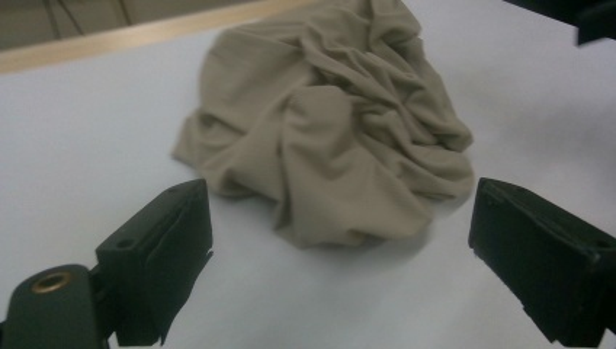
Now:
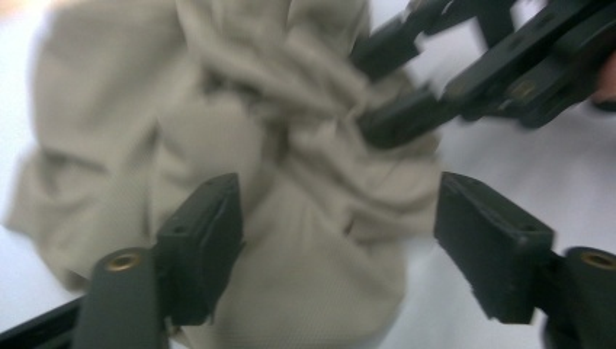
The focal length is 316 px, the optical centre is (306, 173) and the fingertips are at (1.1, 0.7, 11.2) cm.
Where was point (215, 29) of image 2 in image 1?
[323, 47]
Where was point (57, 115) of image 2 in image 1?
[212, 93]
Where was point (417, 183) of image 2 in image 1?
[448, 159]
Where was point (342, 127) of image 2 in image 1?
[400, 113]
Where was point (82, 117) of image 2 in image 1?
[228, 96]
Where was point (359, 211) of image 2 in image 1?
[407, 165]
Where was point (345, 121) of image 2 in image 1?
[402, 110]
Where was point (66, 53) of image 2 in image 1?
[223, 57]
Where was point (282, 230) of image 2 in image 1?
[356, 170]
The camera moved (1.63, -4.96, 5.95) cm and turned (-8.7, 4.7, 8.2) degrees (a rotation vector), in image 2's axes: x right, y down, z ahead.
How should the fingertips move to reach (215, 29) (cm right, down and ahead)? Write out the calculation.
Match in image 1: (323, 47)
Lens distortion: small
With the camera's turn undone = (323, 47) rotated by (8.7, -4.7, -8.2) degrees = (274, -12)
Parallax in x = 274 - 215 = 59 px
Pixels from centre = 274 - 306 = -32 px
Depth = (focal length * move right - pixels from centre * move ahead) / parallax = (316 * 1.63 - (-32) * 5.95) / 59 = (515.08 - (-190.4)) / 59 = 705.48 / 59 = 12.0 cm
Right of the camera = (x - centre x) * depth / focal length = (215 - 306) * 12.0 / 316 = -3.5 cm
Down from the camera = (y - centre y) * depth / focal length = (29 - 173) * 12.0 / 316 = -5.5 cm
From the fingertips = (right, down, depth) - fingertips = (-3.5, -5.5, 12.0) - (1.1, 0.7, 11.2) = (-4.6, -6.2, 0.8) cm
Between the fingers? no
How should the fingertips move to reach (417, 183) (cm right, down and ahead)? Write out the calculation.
Match in image 1: (448, 159)
Lens distortion: small
With the camera's turn undone = (448, 159) rotated by (8.7, -4.7, -8.2) degrees = (414, 93)
Parallax in y = 93 - 183 = -90 px
Pixels from centre = 93 - 173 = -80 px
Depth = (focal length * move down - pixels from centre * move ahead) / parallax = (316 * (-4.96) - (-80) * 5.95) / (-90) = (-1567.36 - (-476)) / (-90) = -1091.36 / (-90) = 12.1 cm
Right of the camera = (x - centre x) * depth / focal length = (417 - 306) * 12.1 / 316 = 4.3 cm
Down from the camera = (y - centre y) * depth / focal length = (183 - 173) * 12.1 / 316 = 0.4 cm
From the fingertips = (right, down, depth) - fingertips = (4.3, 0.4, 12.1) - (1.1, 0.7, 11.2) = (3.2, -0.3, 0.9) cm
Between the fingers? maybe
